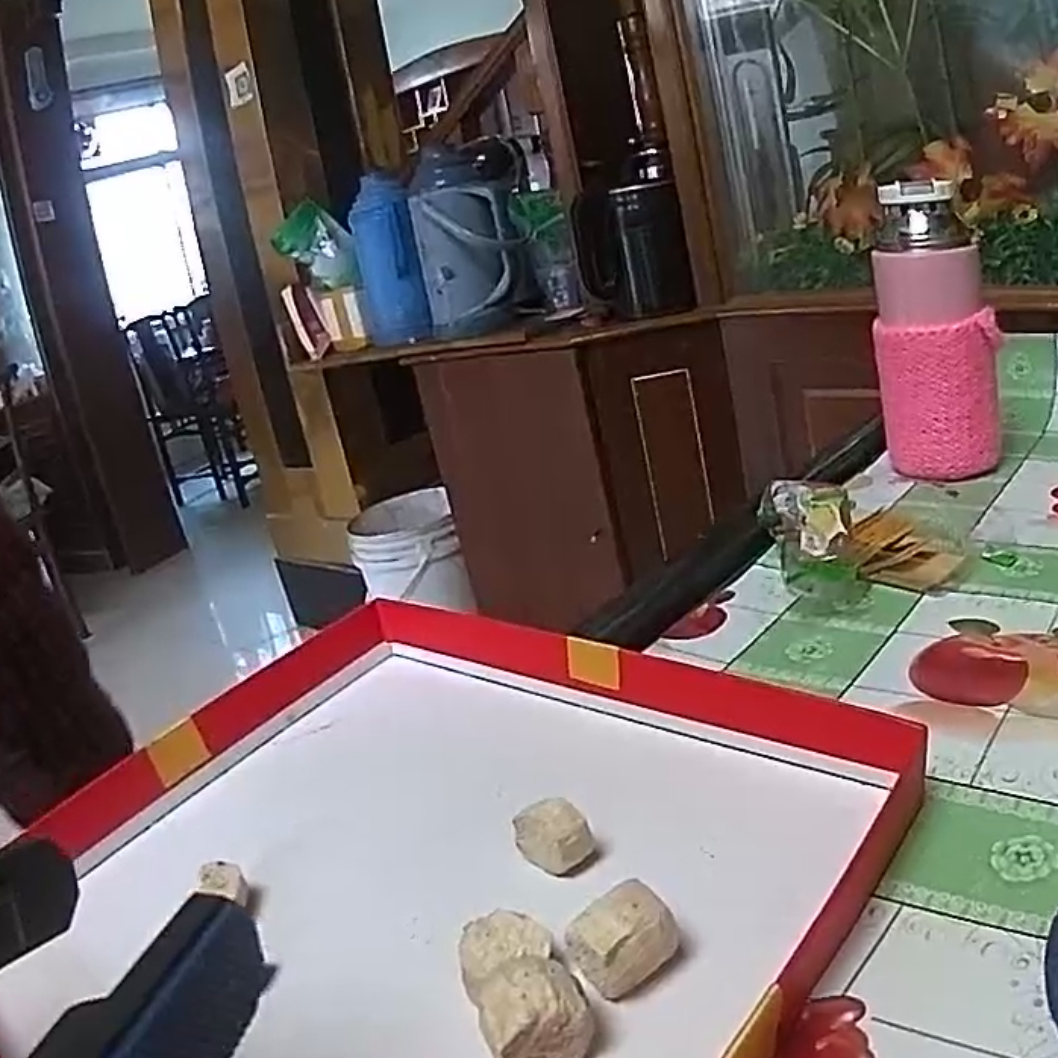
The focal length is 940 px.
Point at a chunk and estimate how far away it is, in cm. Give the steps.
Location: (622, 935)
Edge pixels: (593, 903), (651, 976)
Apparent size = sqrt((651 - 593)**2 + (976 - 903)**2) = 93 px
True size ~ 2.5 cm
Depth = focal length * true size / apparent size = 940 * 2.5 / 93 = 25.3 cm
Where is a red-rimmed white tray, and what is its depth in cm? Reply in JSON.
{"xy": [359, 778], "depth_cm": 34.3}
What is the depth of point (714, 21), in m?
1.319
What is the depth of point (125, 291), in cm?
366.7
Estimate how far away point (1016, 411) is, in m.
0.646
